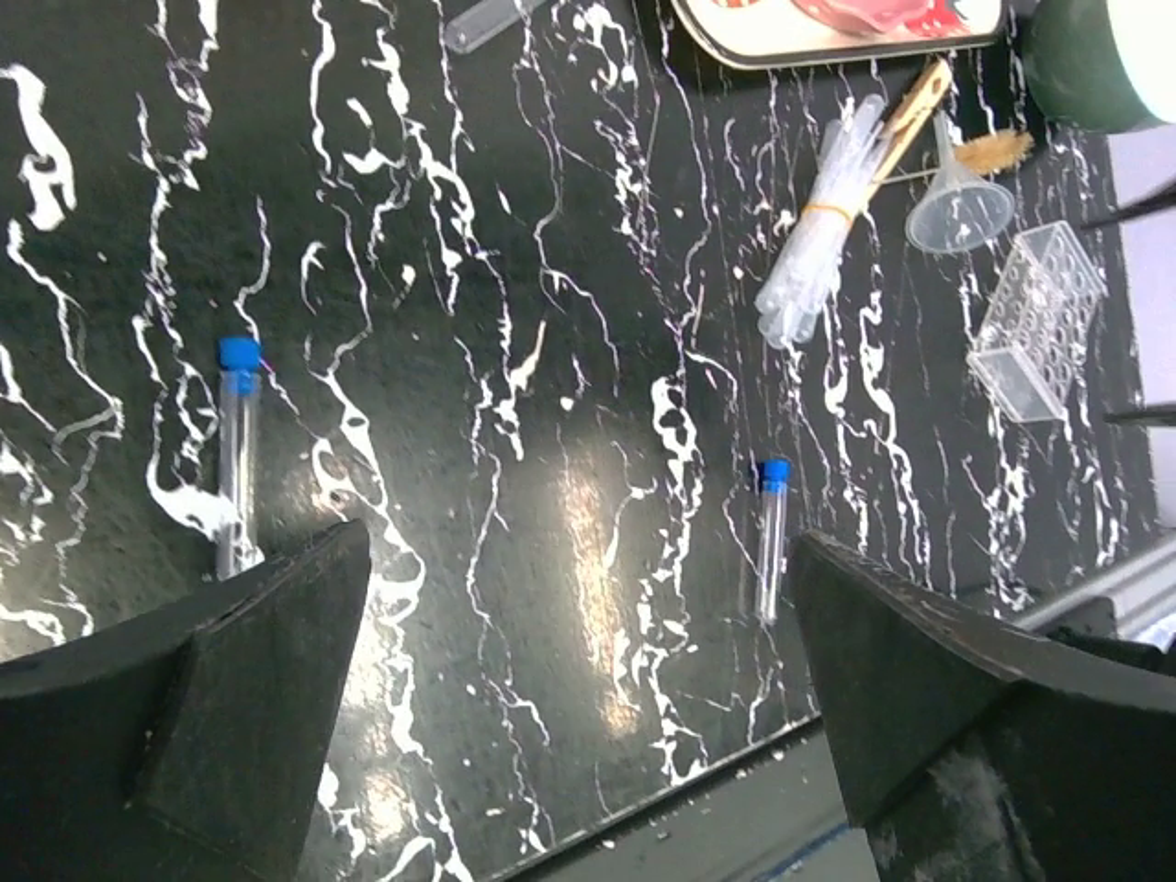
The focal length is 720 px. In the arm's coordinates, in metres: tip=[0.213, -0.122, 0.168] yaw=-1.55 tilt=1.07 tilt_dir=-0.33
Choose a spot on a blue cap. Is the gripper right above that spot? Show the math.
Blue cap: pixel (239, 350)
Spot straight below the gripper: (369, 527)
Gap right in the image ≈ -0.052 m
Gap up in the image ≈ 0.062 m
Image right, in the arm's axes = (cos(yaw), sin(yaw)) = (cos(-1.55), sin(-1.55)) = (0.021, -1.000)
Image up, in the arm's axes = (-sin(yaw), cos(yaw)) = (1.000, 0.021)
Move = gap right * image right + gap up * image up = -0.052 * (0.021, -1.000) + 0.062 * (1.000, 0.021) = (0.061, 0.053) m
Goal = tip + move = (0.213, -0.122) + (0.061, 0.053) = (0.274, -0.069) m
Distance to move = sqrt(0.061^2 + 0.053^2) = 0.081 m
Lined up (within 0.02 m)? 0.081 >= 0.02, so no
